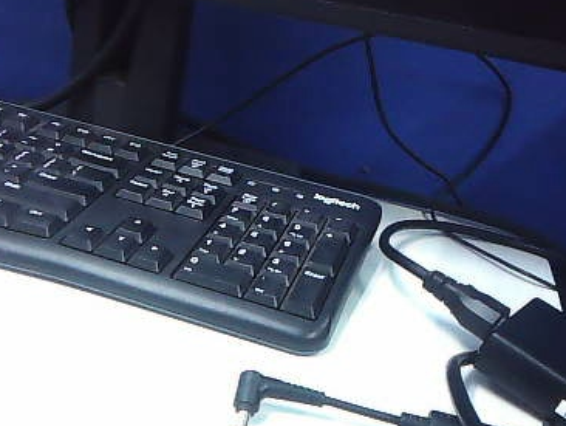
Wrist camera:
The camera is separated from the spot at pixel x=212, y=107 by 59.3 cm.
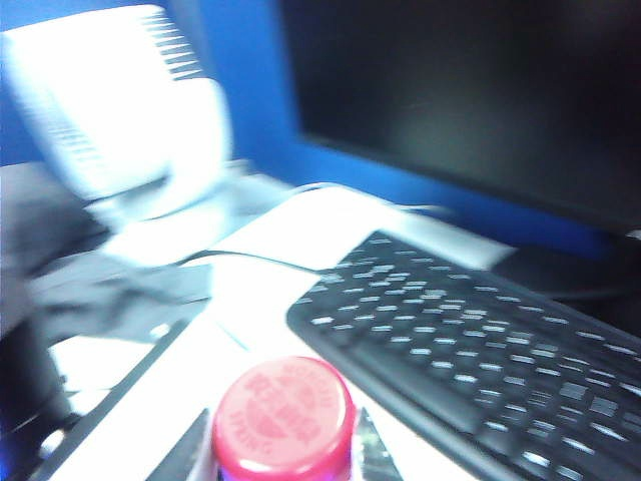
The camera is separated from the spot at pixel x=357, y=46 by 33.1 cm.
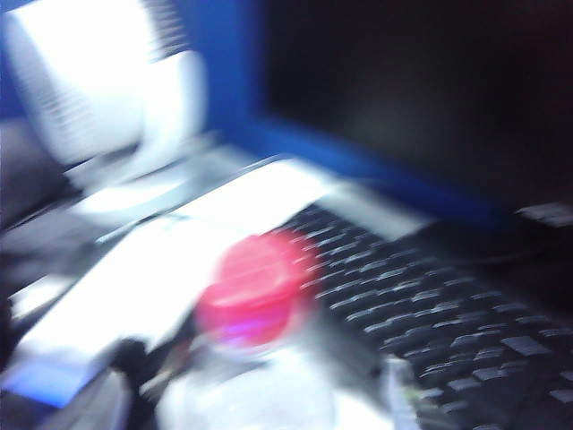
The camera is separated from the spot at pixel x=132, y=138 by 51.9 cm.
